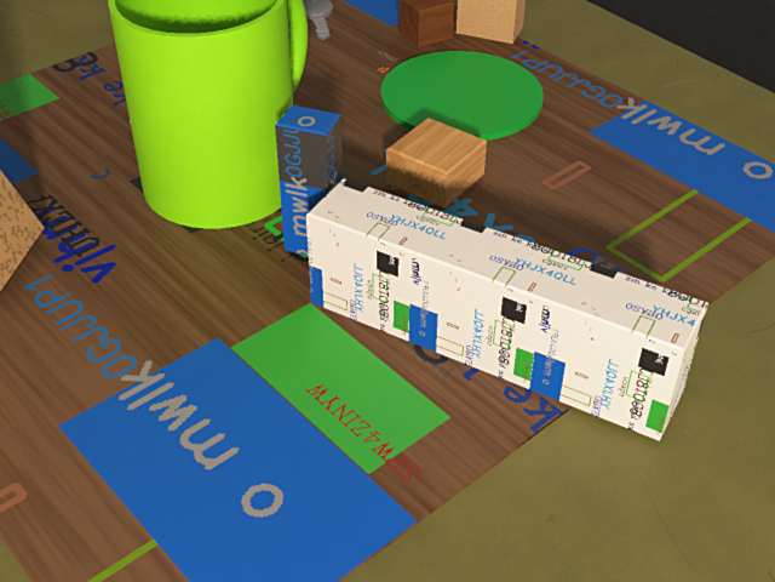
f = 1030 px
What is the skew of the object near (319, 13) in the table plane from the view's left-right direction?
79°
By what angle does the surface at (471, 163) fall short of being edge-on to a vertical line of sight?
1°
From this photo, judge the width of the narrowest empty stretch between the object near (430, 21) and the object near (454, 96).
0.6 in
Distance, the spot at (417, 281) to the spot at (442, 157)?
4.5 in
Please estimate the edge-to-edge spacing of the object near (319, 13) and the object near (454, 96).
2.4 in
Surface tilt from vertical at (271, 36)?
0°
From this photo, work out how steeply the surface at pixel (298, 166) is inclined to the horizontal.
90°
